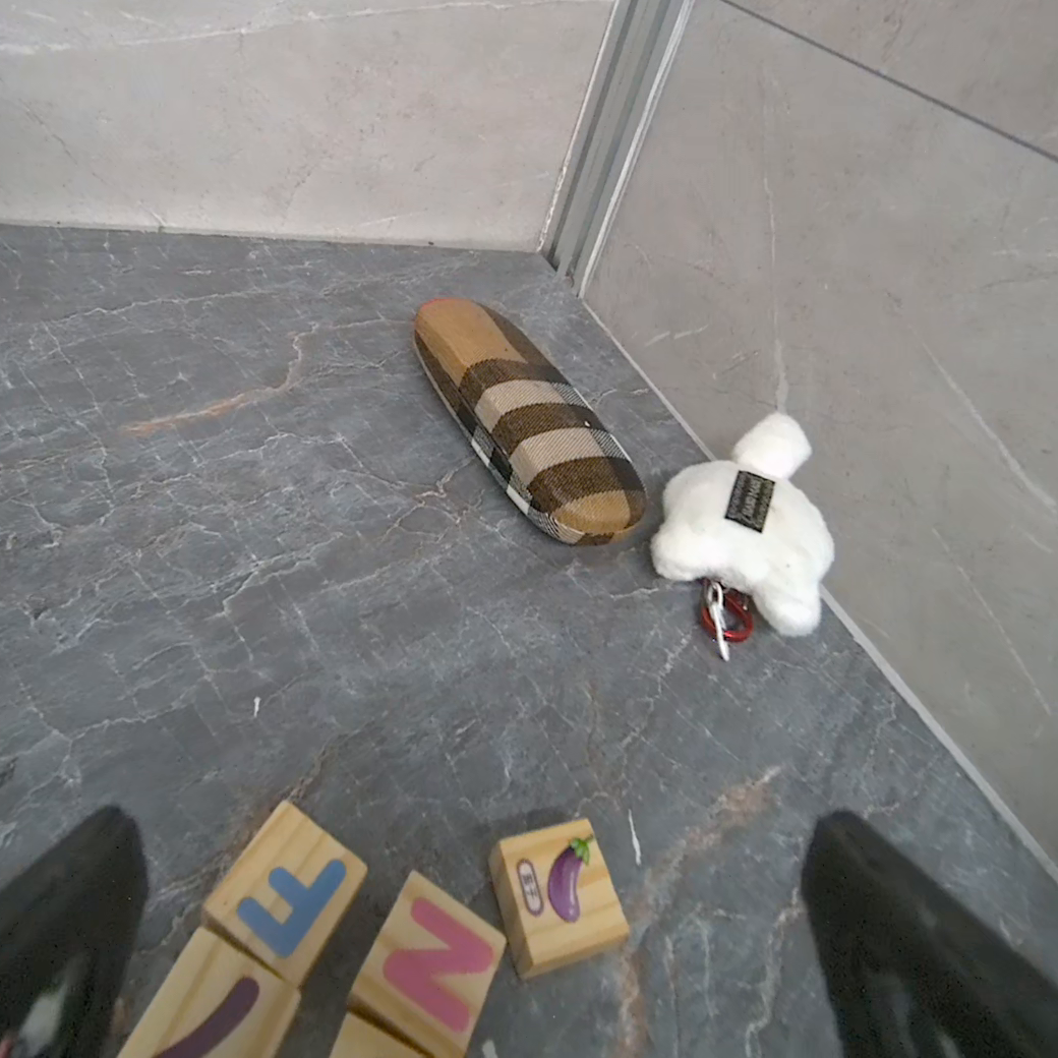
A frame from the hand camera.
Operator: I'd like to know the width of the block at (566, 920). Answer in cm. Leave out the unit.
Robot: 3.3
